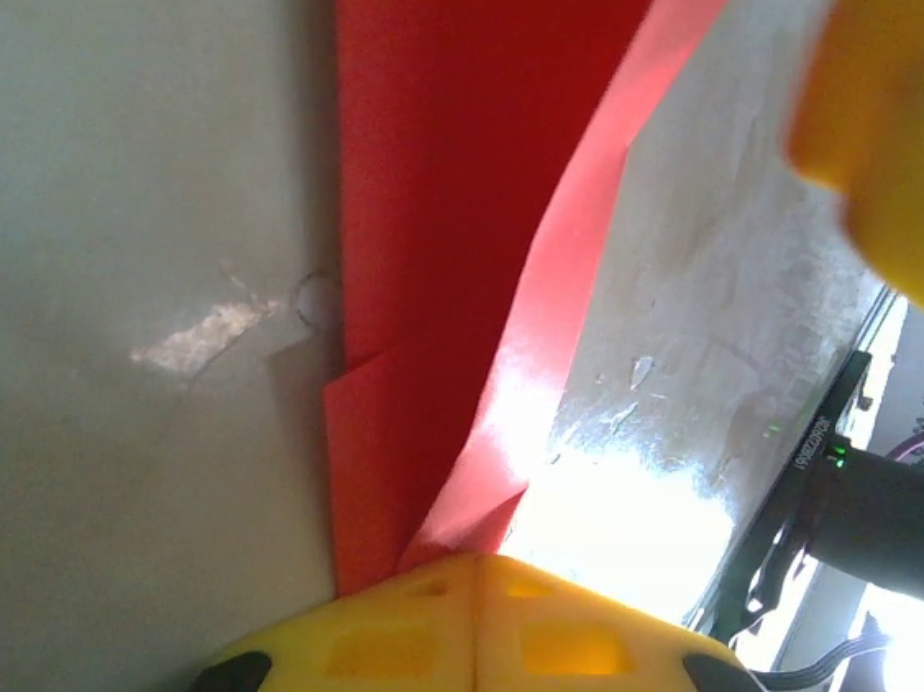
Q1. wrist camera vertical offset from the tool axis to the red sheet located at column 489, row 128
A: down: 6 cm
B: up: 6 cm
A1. B

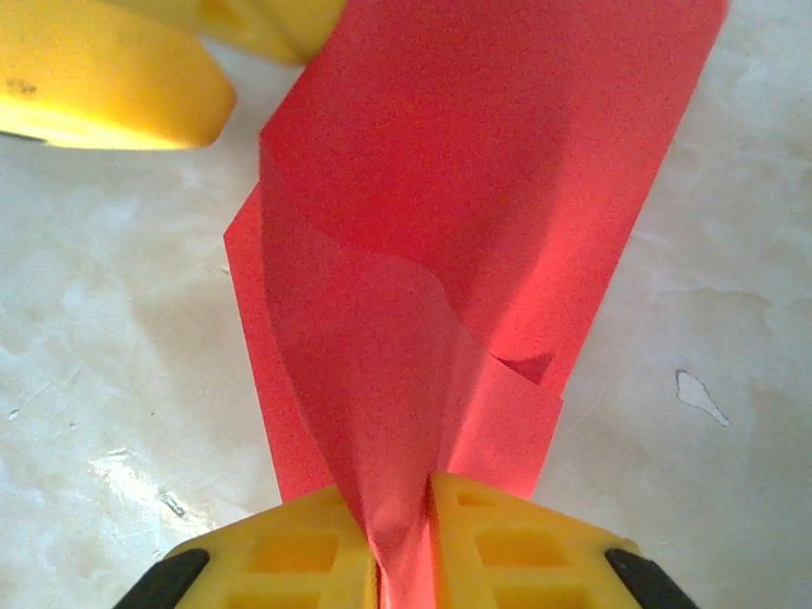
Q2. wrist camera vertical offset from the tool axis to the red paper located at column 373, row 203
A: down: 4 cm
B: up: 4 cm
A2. B

